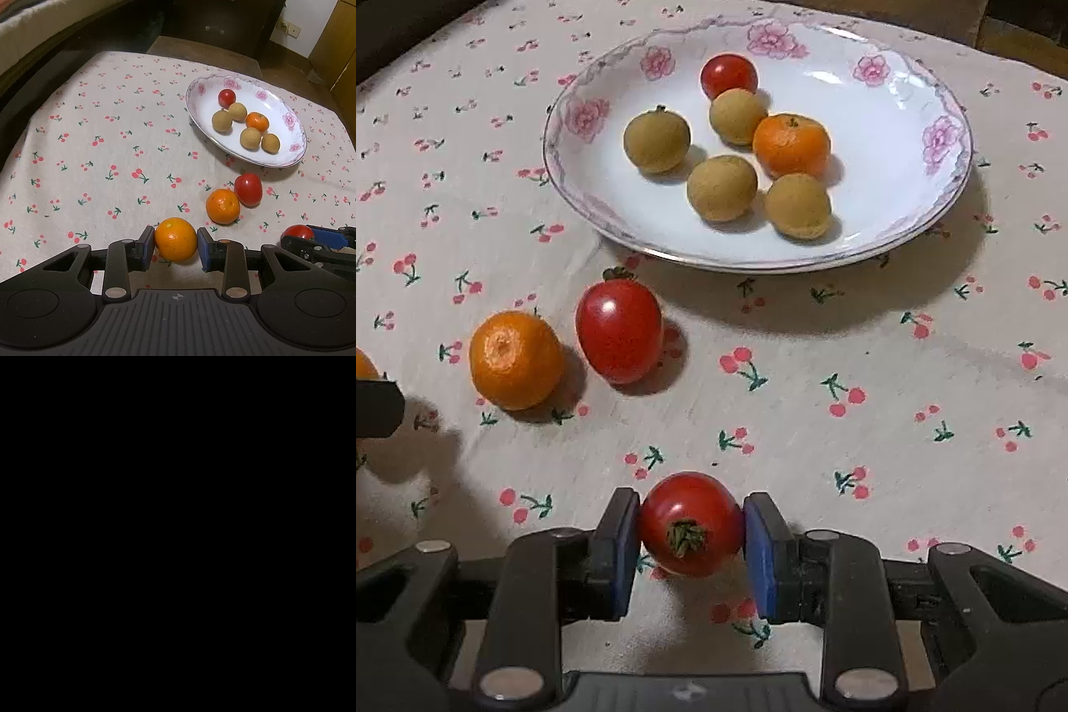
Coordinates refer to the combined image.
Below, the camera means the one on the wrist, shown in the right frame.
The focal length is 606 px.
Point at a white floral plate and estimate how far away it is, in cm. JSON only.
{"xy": [925, 200], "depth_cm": 21.8}
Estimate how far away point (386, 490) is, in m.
0.203
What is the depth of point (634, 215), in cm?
24.6
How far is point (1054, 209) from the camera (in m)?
0.244
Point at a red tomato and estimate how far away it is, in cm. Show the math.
Pixel: (689, 523)
Edges: (654, 488), (727, 561)
Size in the image = sqrt((727 - 654)^2 + (561 - 488)^2) = 103 px
Real size ≈ 2.4 cm
Distance from the camera = focal length * real size / size in the image = 606 * 2.4 / 103 = 14.1 cm
